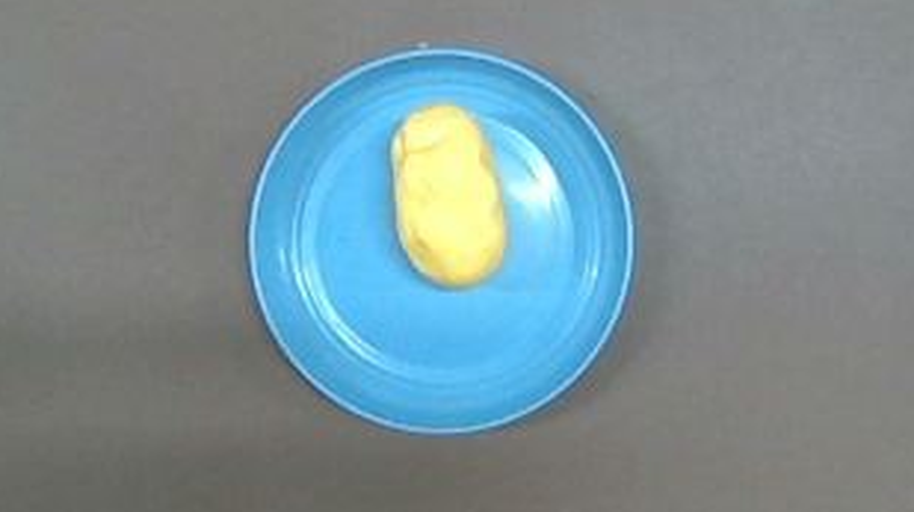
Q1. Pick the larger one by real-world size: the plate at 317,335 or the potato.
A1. The plate

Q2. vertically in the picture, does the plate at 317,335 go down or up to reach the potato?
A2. Up

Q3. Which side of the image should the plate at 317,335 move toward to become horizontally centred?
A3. Right

